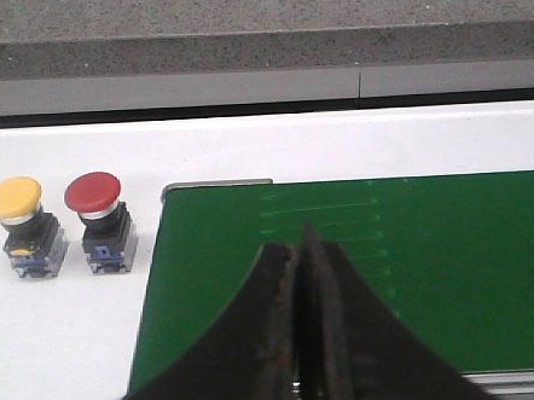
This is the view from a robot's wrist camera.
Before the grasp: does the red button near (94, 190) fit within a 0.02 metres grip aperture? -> no
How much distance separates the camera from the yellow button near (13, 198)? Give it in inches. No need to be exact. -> 16 inches
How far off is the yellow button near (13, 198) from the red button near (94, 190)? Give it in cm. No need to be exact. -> 5 centimetres
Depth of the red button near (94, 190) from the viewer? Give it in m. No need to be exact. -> 0.42 metres
